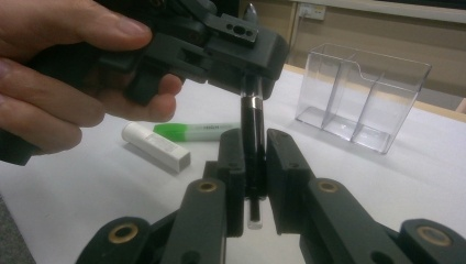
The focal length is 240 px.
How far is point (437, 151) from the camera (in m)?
0.309
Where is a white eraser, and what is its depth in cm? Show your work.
Location: (168, 153)
Edges: (151, 156), (161, 136)
Size in pixels = sqrt((161 - 151)**2 + (156 - 136)**2) = 22 px
Actual size ~ 2.4 cm
Depth = focal length * actual size / size in pixels = 240 * 2.4 / 22 = 26.2 cm
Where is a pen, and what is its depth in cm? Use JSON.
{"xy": [178, 132], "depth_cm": 29.7}
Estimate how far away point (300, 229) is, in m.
0.076
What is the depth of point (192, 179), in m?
0.247
